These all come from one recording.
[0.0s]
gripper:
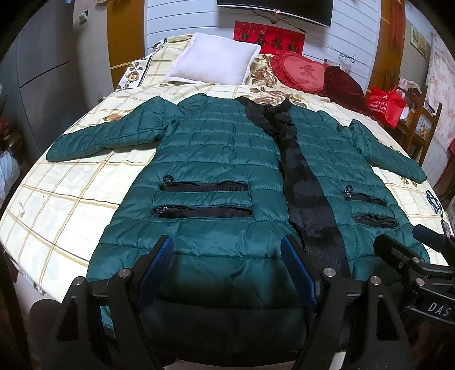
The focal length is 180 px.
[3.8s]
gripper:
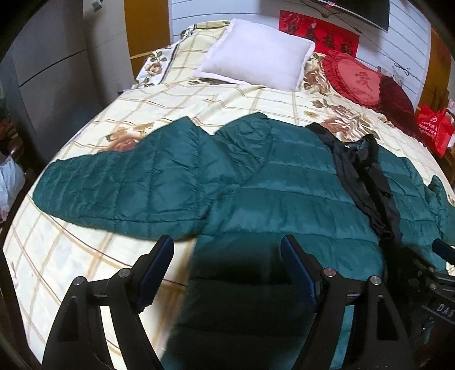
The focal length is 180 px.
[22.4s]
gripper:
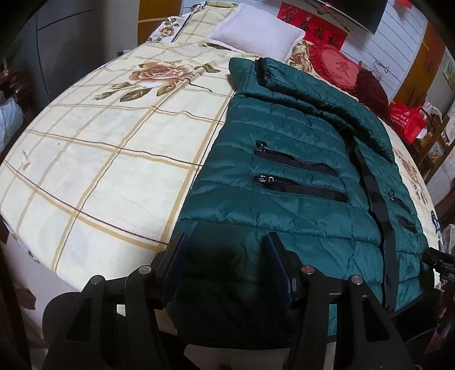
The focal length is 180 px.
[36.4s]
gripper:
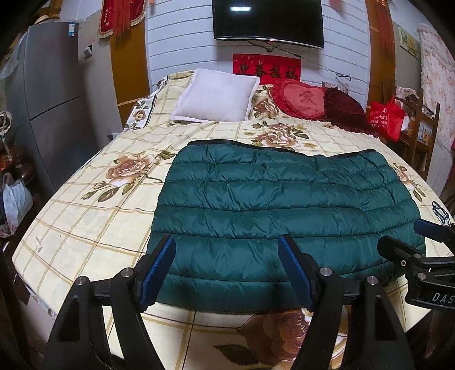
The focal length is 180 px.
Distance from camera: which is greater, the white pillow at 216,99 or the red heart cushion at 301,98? The red heart cushion
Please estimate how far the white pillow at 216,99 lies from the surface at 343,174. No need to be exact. 739 millimeters
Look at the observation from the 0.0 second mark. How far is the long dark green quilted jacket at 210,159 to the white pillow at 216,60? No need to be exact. 725 millimeters
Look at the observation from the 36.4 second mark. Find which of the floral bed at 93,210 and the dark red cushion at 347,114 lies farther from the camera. The dark red cushion
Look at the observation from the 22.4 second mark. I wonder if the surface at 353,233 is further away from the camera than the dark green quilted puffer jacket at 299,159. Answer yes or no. No
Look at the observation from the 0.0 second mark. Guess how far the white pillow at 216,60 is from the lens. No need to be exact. 672 millimeters
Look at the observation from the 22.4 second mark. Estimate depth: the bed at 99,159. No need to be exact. 174 millimeters
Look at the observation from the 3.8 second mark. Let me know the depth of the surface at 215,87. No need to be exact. 502 millimeters
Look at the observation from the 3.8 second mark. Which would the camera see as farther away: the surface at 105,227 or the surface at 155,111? The surface at 155,111
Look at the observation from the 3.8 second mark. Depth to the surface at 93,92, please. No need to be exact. 792 millimeters
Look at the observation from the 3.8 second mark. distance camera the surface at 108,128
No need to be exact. 339 millimeters
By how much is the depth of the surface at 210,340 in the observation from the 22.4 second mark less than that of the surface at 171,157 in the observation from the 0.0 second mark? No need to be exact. 166 millimeters
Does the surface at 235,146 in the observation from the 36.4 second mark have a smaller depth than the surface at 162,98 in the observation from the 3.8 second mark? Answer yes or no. Yes
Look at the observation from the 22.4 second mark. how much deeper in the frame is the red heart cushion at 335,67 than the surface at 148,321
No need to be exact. 701 millimeters
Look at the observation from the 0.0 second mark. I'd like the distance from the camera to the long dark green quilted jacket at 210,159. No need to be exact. 248 millimeters
